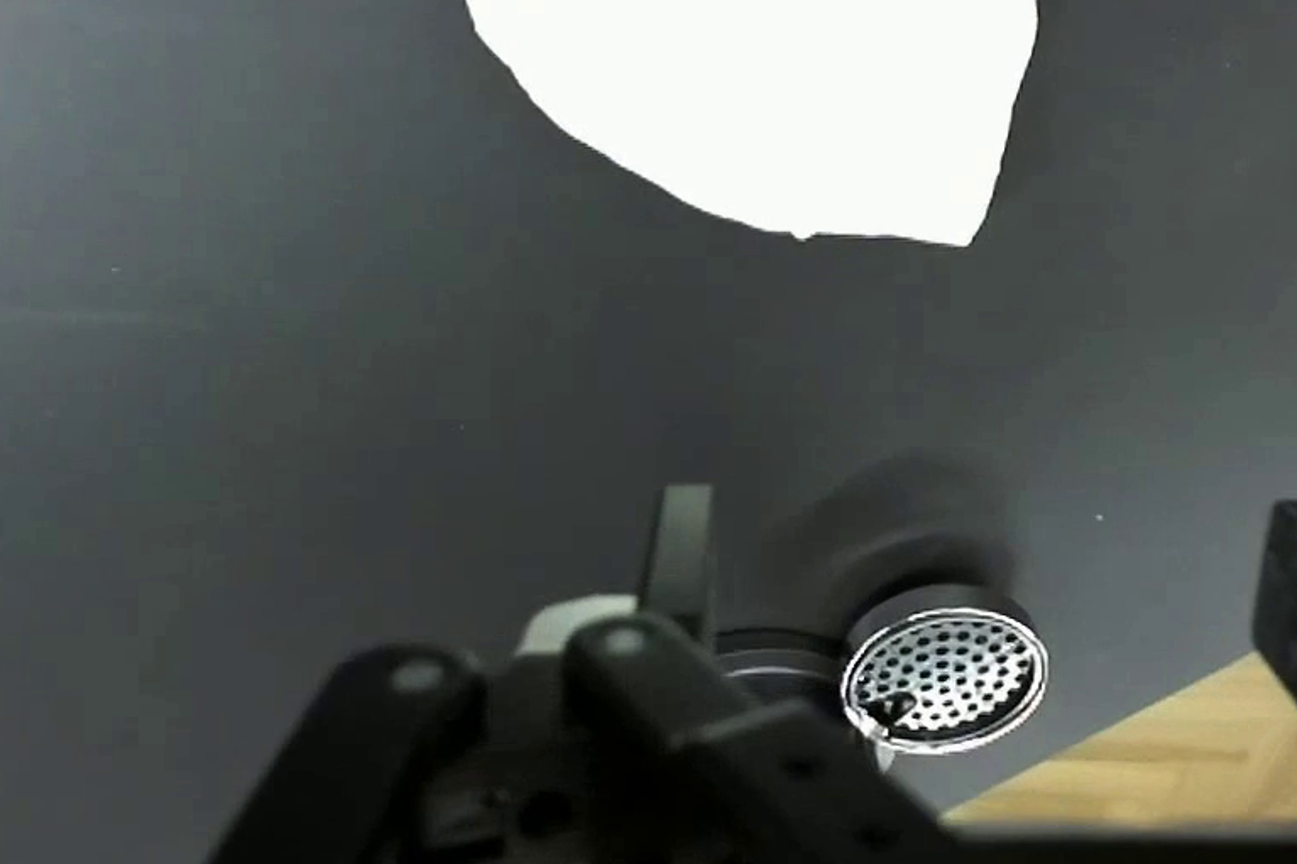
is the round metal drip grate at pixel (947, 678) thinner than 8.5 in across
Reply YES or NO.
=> YES
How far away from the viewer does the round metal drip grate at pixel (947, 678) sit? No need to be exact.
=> 21 in
